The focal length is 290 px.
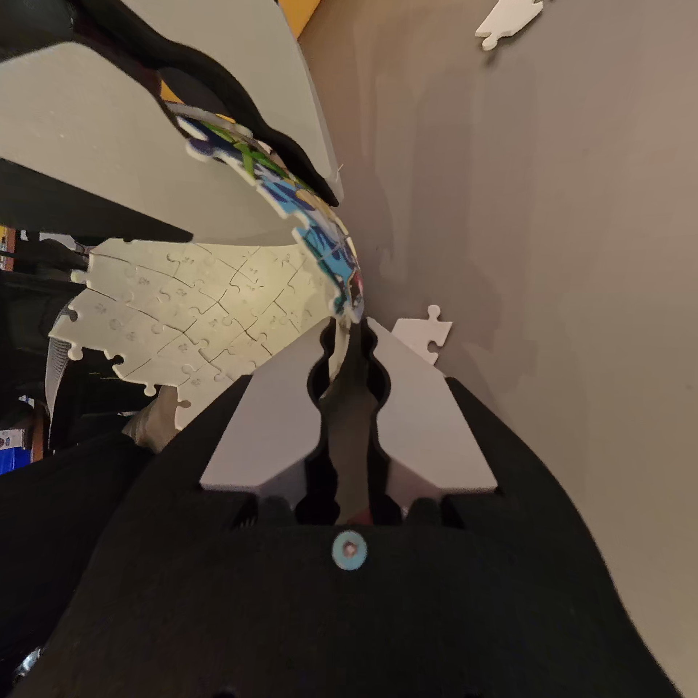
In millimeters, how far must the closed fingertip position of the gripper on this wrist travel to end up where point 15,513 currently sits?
286

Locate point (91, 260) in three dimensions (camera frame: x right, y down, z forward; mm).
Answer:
(-122, -42, 139)

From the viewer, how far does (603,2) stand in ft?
0.34

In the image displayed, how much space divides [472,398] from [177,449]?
8.0cm

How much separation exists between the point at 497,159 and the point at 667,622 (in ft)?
0.54

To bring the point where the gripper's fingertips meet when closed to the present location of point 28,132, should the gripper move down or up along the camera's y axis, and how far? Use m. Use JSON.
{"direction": "up", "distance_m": 0.028}

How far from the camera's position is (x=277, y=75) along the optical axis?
0.262ft

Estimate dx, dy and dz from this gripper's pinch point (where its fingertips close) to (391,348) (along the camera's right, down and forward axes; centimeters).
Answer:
(1.5, 1.5, -4.4)

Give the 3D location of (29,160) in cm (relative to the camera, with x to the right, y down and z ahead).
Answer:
(-6.5, -3.9, 6.0)

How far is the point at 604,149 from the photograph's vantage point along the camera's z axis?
0.328ft

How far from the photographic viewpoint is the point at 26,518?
0.21m

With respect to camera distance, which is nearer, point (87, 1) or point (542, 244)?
point (87, 1)

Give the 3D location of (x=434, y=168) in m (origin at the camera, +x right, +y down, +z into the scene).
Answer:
(0.041, -0.086, 0.139)

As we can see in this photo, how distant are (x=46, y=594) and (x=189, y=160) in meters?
0.28

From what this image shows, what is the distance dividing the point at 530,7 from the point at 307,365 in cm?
16.4

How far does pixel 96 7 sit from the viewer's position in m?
0.06

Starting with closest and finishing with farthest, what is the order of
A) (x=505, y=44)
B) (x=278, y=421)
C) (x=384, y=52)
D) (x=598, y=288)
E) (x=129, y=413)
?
(x=278, y=421), (x=598, y=288), (x=505, y=44), (x=384, y=52), (x=129, y=413)

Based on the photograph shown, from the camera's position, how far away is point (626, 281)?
0.09 metres

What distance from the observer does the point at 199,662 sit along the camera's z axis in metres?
0.04

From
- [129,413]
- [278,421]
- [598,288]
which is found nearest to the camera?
[278,421]

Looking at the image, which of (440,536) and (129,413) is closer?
(440,536)

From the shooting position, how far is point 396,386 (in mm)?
91

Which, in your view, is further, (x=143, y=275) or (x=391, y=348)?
(x=143, y=275)

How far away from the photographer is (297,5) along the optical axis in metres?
0.20

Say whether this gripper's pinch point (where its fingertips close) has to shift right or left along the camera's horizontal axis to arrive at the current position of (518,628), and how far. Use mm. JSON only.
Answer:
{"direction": "right", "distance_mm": 24}

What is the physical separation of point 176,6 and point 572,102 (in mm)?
127

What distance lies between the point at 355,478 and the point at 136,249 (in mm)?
162
